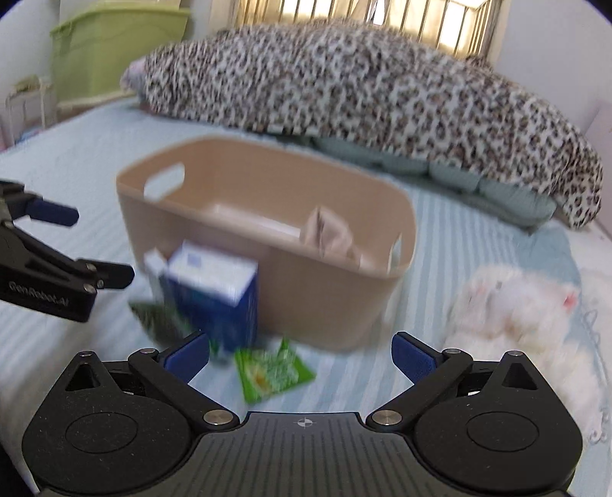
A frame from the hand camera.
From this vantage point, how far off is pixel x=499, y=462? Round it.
0.04 meters
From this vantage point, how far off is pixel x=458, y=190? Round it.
0.67 meters
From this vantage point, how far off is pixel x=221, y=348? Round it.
0.23 meters
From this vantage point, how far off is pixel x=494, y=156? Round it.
0.51 meters
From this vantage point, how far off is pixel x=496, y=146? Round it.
0.50 meters
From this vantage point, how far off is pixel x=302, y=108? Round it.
0.61 meters
